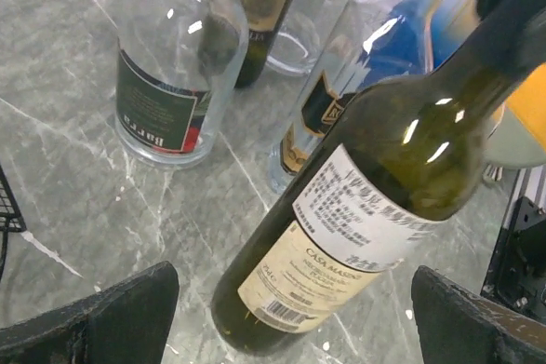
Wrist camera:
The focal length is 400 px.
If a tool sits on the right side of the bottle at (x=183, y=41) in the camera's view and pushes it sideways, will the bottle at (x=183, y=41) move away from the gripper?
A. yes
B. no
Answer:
A
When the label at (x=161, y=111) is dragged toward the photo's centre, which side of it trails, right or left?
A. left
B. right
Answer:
A
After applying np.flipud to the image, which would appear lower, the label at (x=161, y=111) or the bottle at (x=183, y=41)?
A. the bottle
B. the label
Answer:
A
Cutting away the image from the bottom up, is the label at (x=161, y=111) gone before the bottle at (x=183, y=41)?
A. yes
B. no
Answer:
A
